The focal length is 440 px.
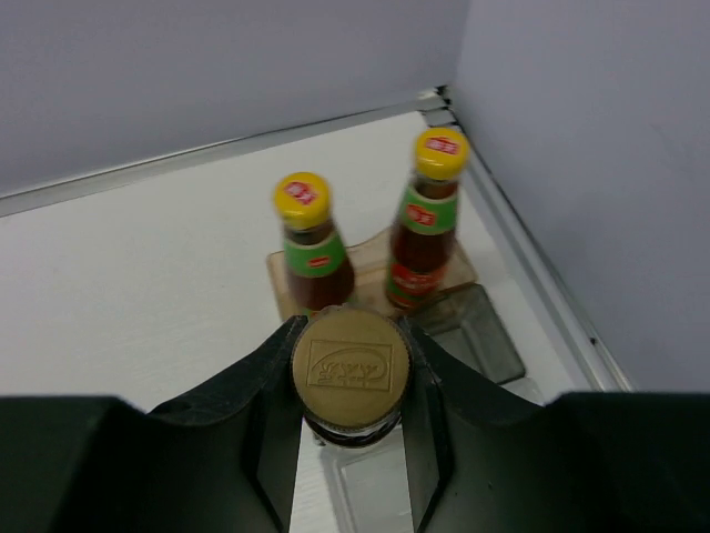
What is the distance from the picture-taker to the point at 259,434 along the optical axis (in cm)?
7.8

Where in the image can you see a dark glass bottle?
[350, 379]

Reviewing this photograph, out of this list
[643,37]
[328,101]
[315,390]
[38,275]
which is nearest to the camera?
[315,390]

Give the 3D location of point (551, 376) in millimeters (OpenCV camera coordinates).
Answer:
(173, 96, 374)

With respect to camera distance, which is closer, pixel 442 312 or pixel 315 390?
pixel 315 390

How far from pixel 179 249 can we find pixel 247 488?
1.362ft

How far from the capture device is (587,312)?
44.4 cm

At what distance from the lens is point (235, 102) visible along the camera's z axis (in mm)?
503

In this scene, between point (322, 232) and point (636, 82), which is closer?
point (322, 232)

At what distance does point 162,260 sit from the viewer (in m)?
0.444

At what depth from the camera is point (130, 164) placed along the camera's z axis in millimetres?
522

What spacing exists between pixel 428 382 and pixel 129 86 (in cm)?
48.1

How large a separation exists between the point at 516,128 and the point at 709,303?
25.0cm

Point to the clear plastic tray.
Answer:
(478, 333)

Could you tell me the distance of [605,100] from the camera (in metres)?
0.348

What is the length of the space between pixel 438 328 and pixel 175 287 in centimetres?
25.6

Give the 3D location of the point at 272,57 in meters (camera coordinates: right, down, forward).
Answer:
(-0.085, -0.223, 0.467)

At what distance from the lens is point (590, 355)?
40.9 centimetres

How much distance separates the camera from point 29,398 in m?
0.035

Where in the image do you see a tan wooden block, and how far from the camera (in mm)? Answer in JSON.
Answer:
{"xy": [372, 273], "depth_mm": 421}
